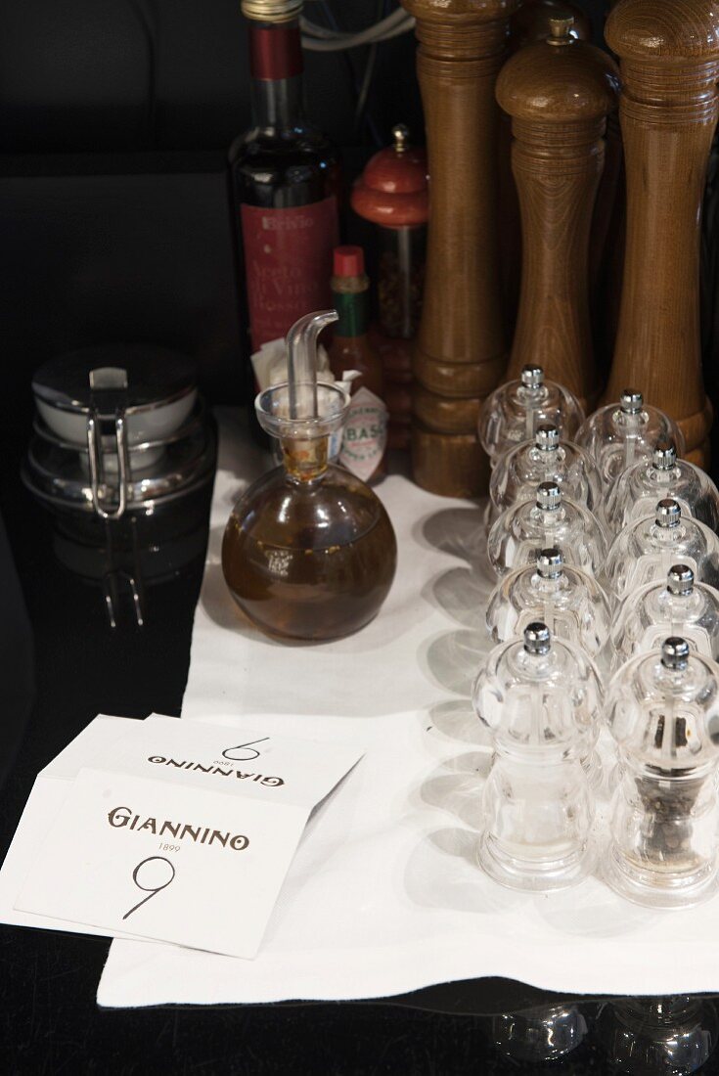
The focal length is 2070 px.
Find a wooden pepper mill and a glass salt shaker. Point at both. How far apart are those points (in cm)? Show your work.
Wooden pepper mill: pixel (558, 197), depth ≈ 115.5 cm
Glass salt shaker: pixel (537, 761), depth ≈ 96.0 cm
Gap in the image plane ≈ 29.5 cm
Depth gap = 115.5 − 96.0 = 19.5 cm
Total distance = √(gap in the image plane² + depth gap²) = √(29.5² + 19.5²) = 35.4 cm
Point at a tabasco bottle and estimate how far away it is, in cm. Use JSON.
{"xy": [360, 361], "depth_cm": 124.4}
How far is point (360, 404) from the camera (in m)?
1.248
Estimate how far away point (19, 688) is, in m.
1.115
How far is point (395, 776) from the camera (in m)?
1.047
